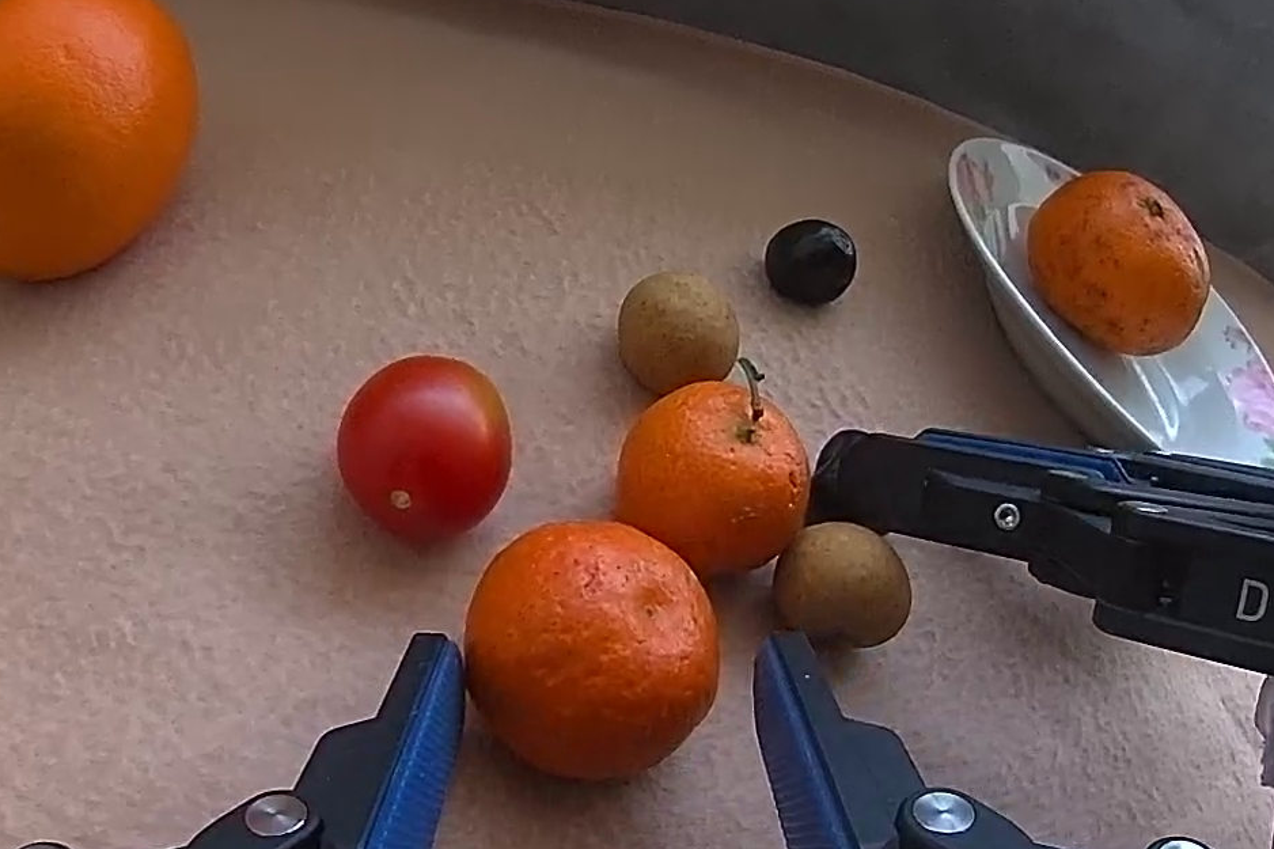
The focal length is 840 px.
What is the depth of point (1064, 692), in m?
0.172
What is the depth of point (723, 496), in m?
0.144
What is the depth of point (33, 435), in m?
0.128
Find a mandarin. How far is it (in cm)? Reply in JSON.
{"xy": [594, 648], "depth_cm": 11.2}
